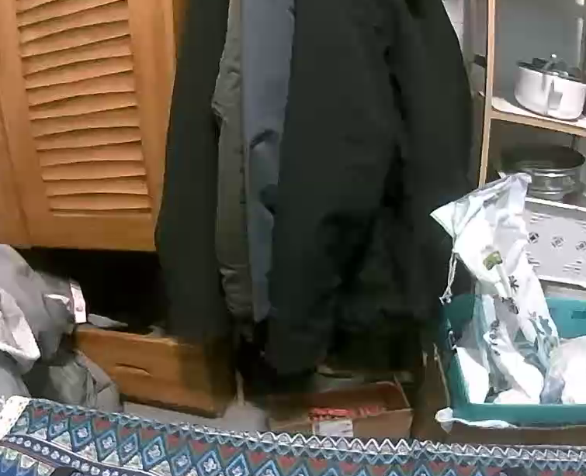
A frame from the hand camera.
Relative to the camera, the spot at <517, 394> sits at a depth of 65.3 centimetres.
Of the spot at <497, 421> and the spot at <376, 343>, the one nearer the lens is the spot at <497, 421>.
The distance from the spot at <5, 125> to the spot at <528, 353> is 102.2 centimetres.
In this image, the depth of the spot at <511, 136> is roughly 103.3 centimetres.
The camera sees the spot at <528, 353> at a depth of 67.7 centimetres.
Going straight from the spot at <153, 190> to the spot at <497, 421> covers 66.3 centimetres.
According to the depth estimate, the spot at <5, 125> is 79.1 centimetres from the camera.
